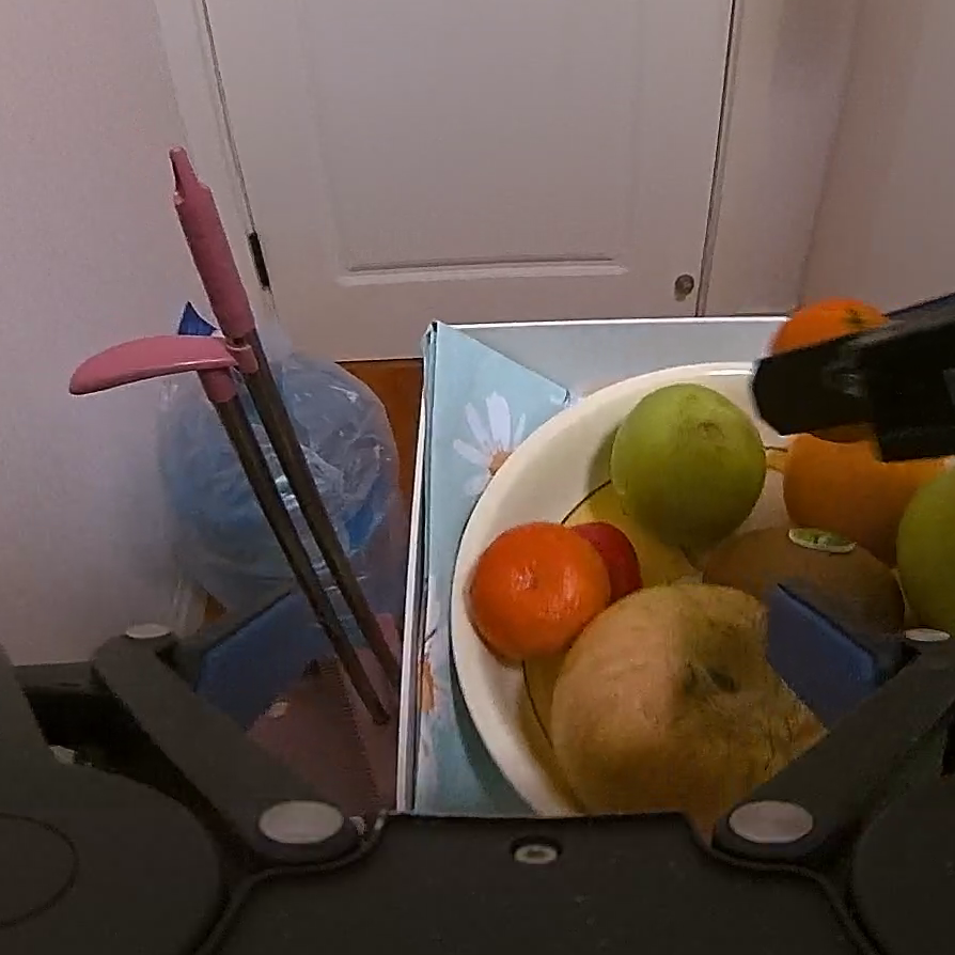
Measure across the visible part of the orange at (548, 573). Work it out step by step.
True size ≈ 4.1 cm
Edge pixels: (486, 643), (582, 536)
Size in pixels = √((582 - 486)² + (643 - 536)²) = 144 px
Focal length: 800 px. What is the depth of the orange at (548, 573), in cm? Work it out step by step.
Depth = focal length · true size / size in pixels = 800 · 4.1 / 144 = 22.8 cm
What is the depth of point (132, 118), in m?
0.926
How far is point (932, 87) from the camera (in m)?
0.853
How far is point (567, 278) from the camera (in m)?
1.377
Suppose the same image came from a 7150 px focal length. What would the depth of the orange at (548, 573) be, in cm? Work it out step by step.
Depth = focal length · true size / size in pixels = 7150 · 4.1 / 144 = 203.6 cm
